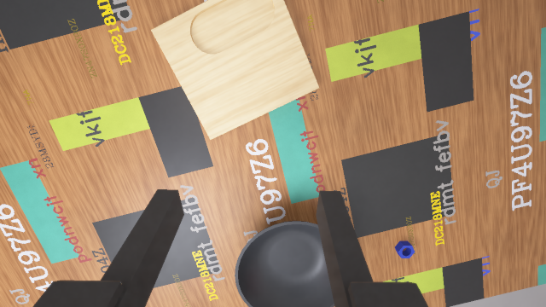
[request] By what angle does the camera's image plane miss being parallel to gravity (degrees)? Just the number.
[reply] 77
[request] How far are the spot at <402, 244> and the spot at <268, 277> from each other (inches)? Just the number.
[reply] 6.0
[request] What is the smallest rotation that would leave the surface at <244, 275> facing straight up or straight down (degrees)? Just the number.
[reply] 58
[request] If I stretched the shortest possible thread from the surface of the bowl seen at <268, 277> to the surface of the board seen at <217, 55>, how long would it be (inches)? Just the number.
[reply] 3.8
